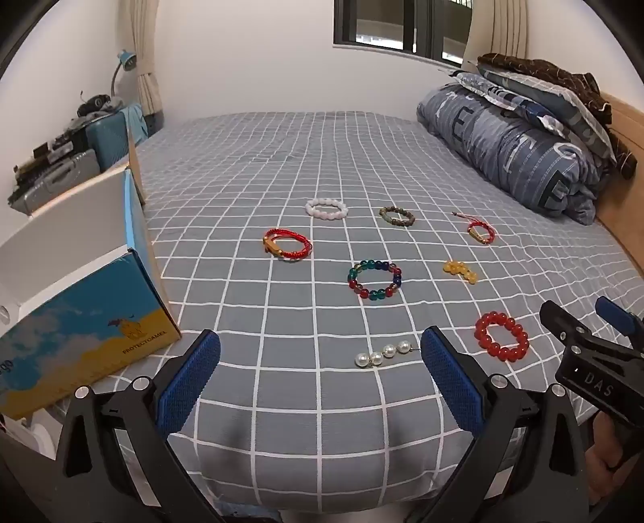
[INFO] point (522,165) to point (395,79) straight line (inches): 32.6
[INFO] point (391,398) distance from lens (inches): 6.7
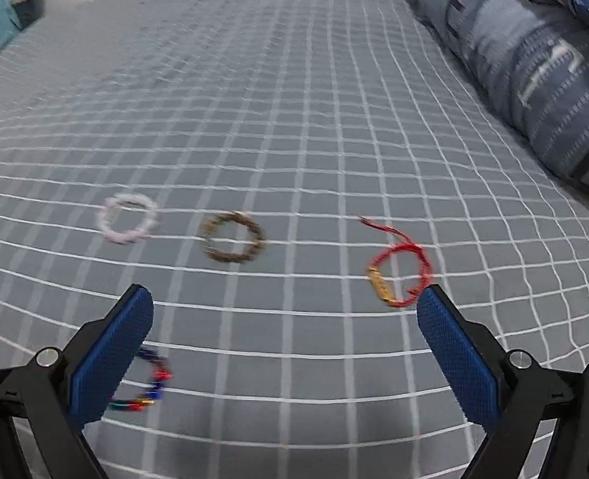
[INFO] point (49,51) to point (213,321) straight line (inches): 38.4
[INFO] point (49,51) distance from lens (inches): 25.5
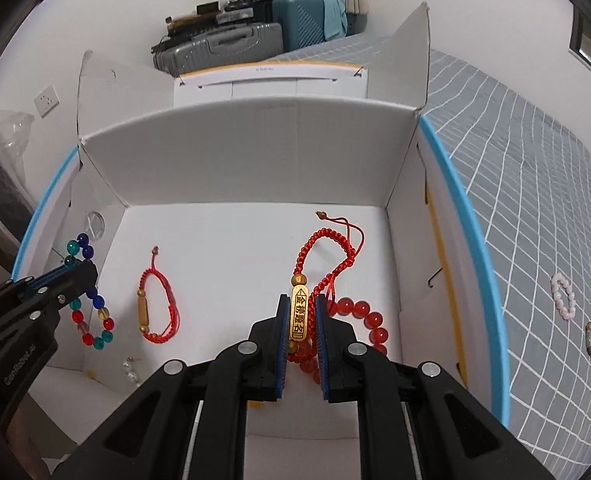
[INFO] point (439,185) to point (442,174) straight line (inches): 0.3
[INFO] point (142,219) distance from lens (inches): 9.9
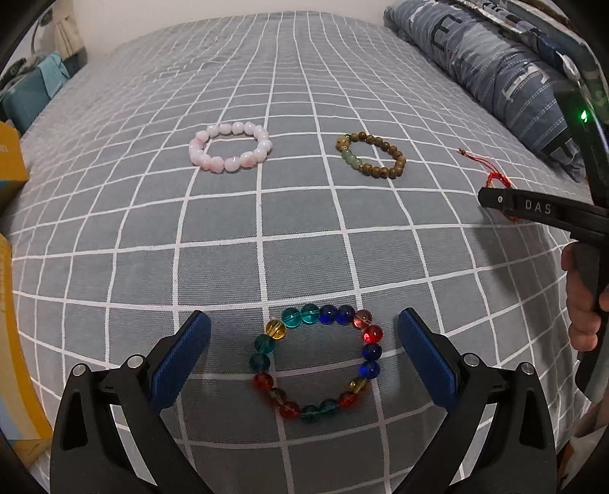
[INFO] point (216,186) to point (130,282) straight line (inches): 3.4
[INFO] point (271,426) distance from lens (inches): 3.4
